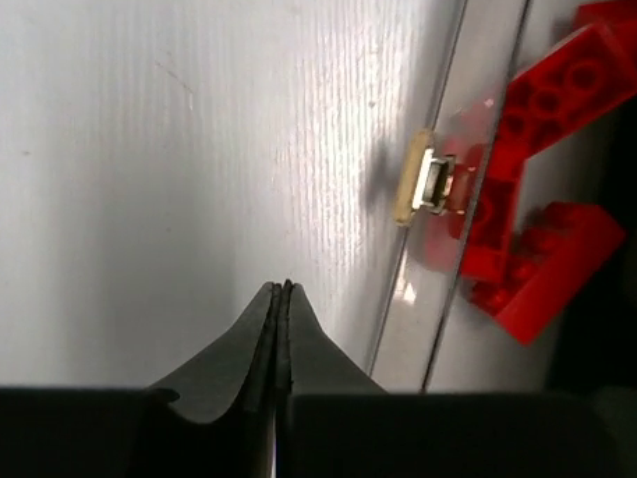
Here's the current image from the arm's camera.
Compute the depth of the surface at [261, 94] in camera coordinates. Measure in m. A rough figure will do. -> ~0.24 m.
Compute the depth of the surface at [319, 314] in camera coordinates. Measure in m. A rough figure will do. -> ~0.26 m.
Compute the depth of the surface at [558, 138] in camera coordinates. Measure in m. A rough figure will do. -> ~0.23 m.
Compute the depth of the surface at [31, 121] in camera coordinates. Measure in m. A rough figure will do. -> ~0.24 m.
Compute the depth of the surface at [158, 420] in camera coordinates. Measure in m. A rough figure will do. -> ~0.04 m.
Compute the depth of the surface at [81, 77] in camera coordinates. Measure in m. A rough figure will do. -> ~0.24 m.
